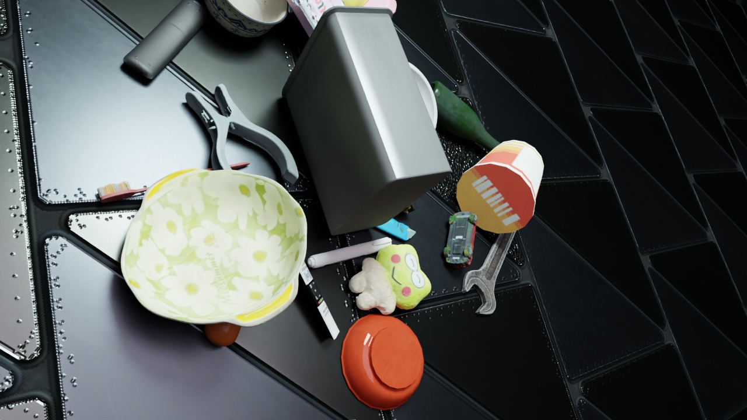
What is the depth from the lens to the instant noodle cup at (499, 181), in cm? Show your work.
Edge pixels: (503, 141), (503, 233)
Real span across the view ≈ 15.1 cm
Apparent span = 233 − 141 = 92 px
Focal length ≈ 540 px
Depth = focal length × real span / apparent span = 540 × 15.1 / 92 = 88.6 cm
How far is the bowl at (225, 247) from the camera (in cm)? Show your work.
Edge pixels: (122, 246), (307, 246)
Real span across the view ≈ 19.9 cm
Apparent span = 307 − 122 = 185 px
Depth = focal length × real span / apparent span = 540 × 19.9 / 185 = 58.1 cm
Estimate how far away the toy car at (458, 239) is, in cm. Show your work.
Edge pixels: (463, 211), (456, 267)
Real span across the view ≈ 8.7 cm
Apparent span = √((463 − 456)² + (267 − 211)²) = 56 px
Depth = focal length × real span / apparent span = 540 × 8.7 / 56 = 83.9 cm
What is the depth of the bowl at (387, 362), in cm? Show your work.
Edge pixels: (382, 314), (382, 410)
Real span across the view ≈ 12.2 cm
Apparent span = 410 − 314 = 96 px
Depth = focal length × real span / apparent span = 540 × 12.2 / 96 = 68.6 cm
